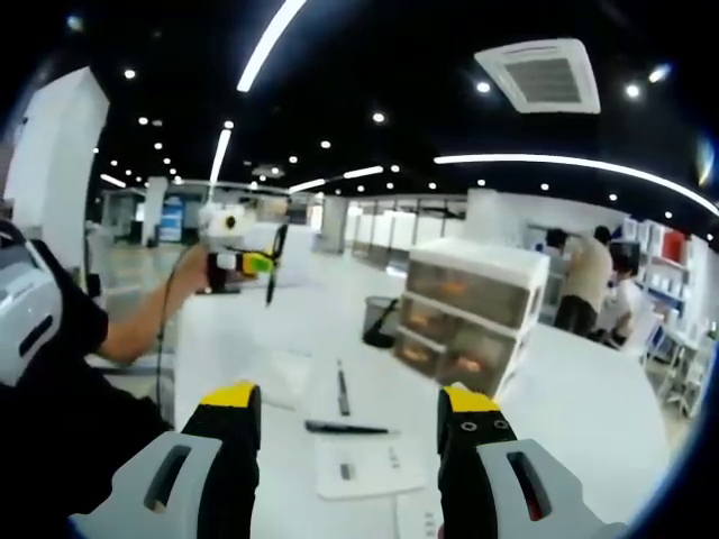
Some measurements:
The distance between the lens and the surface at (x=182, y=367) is 29.9 centimeters.
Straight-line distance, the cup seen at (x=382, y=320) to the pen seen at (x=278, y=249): 27.7 centimeters.
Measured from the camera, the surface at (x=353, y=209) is 491.7 centimeters away.
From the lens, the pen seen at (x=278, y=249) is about 30.5 centimeters away.
